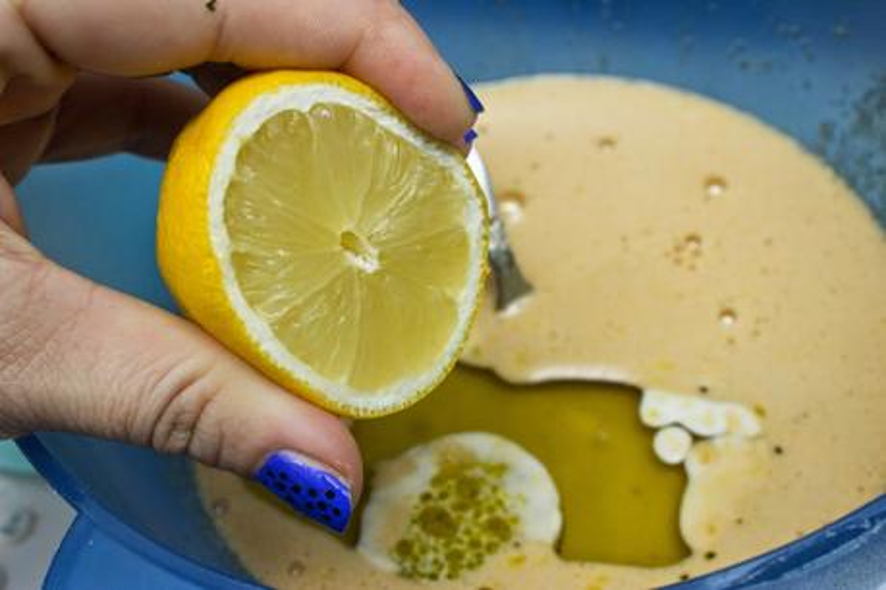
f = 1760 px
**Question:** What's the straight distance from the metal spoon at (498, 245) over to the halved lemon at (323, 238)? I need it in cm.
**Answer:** 9.8

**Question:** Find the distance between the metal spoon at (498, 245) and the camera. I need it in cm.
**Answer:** 38.6

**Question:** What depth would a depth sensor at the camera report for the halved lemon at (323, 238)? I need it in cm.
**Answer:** 29.4

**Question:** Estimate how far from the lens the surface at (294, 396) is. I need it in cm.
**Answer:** 28.7

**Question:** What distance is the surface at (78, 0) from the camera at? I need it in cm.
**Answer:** 29.5

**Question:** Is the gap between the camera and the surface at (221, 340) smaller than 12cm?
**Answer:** Nope.

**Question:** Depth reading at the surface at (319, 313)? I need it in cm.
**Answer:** 29.3

